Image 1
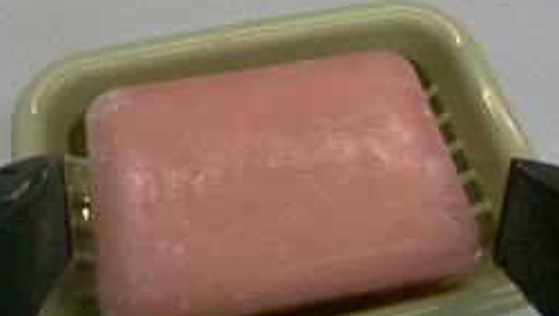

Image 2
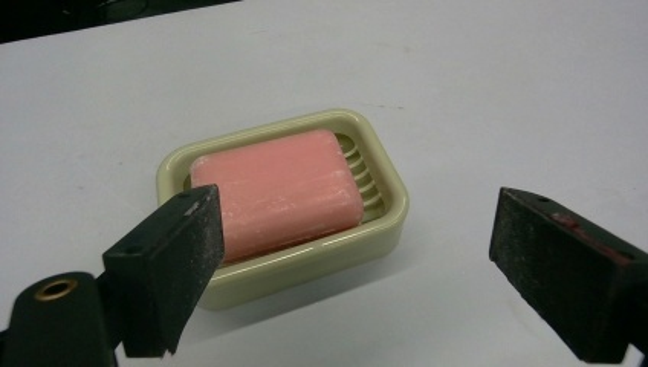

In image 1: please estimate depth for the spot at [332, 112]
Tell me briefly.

Estimated at 0.105 metres.

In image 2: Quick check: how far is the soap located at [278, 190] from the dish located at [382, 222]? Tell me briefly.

I'd say 0.052 metres.

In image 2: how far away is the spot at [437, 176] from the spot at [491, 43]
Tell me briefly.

Estimated: 0.156 metres.

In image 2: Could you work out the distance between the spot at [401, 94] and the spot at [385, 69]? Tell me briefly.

They're about 0.029 metres apart.

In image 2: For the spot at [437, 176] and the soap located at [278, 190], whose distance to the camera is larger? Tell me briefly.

the spot at [437, 176]

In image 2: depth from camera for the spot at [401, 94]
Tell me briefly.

0.252 metres, roughly.

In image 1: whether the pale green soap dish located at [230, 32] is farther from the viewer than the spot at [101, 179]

yep

